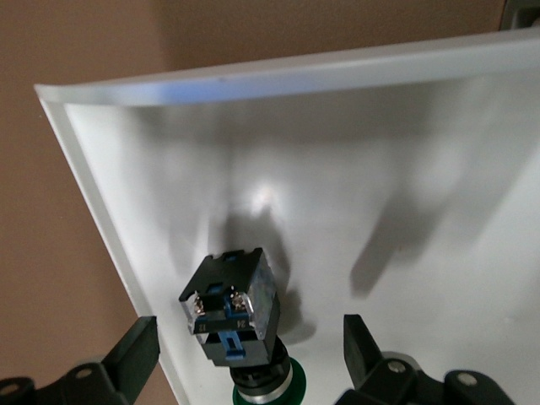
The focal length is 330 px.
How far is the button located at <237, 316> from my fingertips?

approx. 3.8cm

